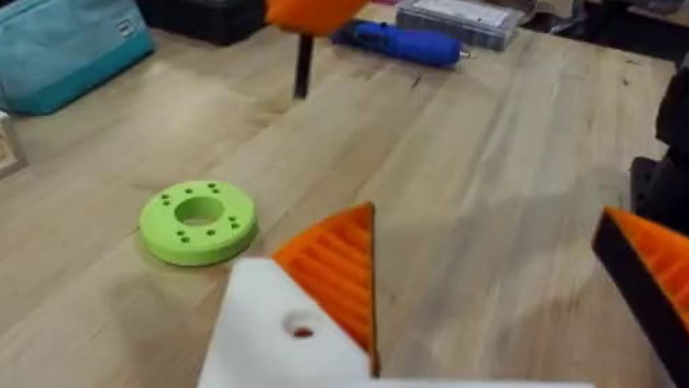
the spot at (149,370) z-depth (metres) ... 0.313
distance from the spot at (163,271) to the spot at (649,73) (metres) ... 0.768
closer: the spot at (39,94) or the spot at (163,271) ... spot at (163,271)
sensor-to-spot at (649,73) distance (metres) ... 0.771
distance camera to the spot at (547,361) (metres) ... 0.336
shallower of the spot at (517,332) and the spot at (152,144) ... spot at (517,332)
